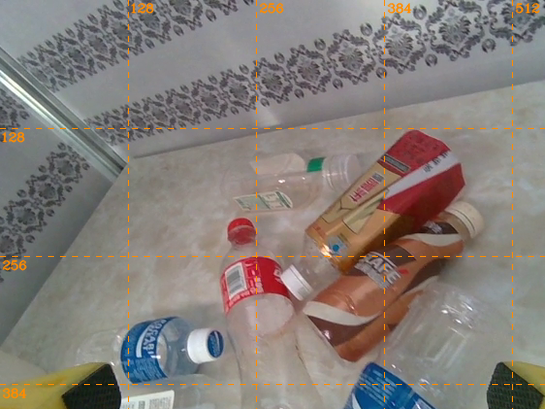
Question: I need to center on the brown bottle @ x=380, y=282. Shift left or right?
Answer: right

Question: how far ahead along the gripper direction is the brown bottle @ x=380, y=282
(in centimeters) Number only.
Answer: 17

